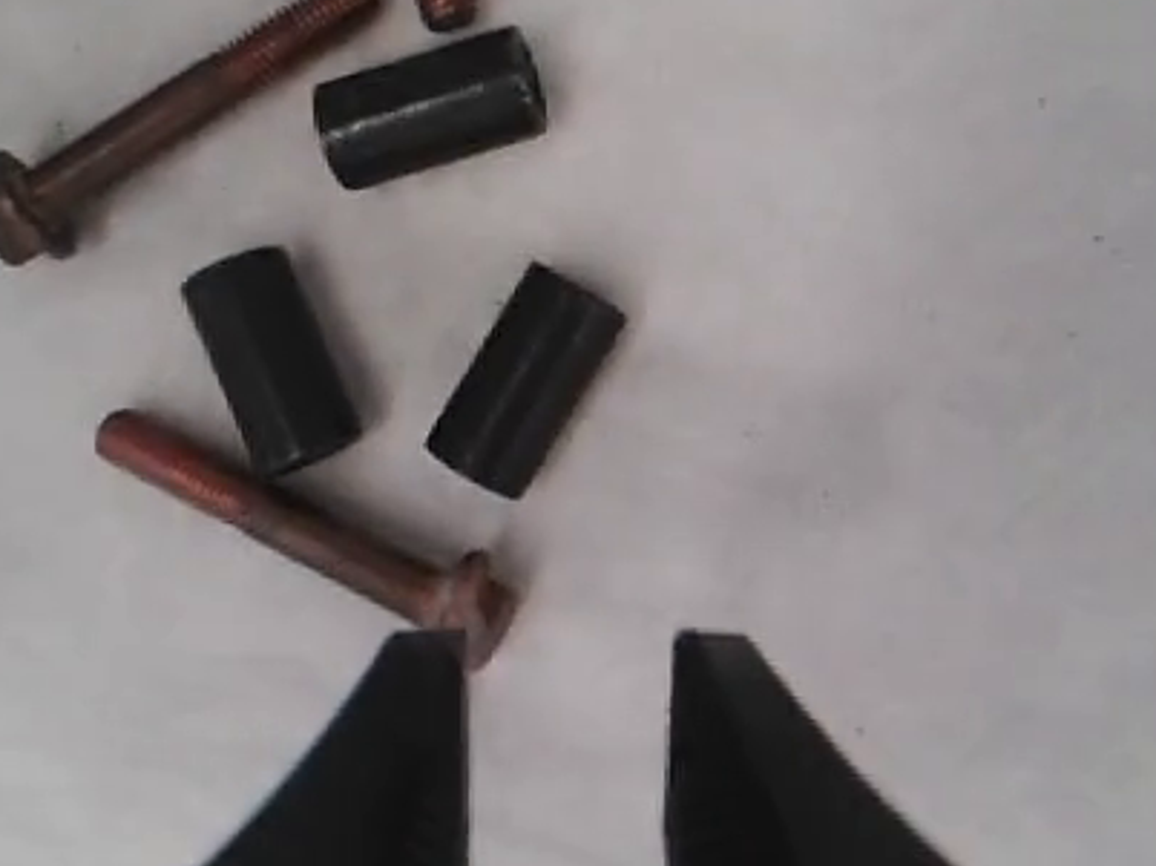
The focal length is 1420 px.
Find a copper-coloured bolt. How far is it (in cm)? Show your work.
Position in the image: (444, 599)
Endpoints: (126, 412), (506, 627)
Span in the image = sqrt((506 - 126)**2 + (627 - 412)**2) = 437 px
True span ~ 7.3 cm
Distance from the camera = focal length * true span / span in the image = 1420 * 7.3 / 437 = 23.7 cm
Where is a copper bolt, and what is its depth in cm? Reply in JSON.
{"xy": [27, 205], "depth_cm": 23.5}
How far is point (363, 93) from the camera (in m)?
0.225
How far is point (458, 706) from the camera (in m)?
0.104
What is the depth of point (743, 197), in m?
0.238
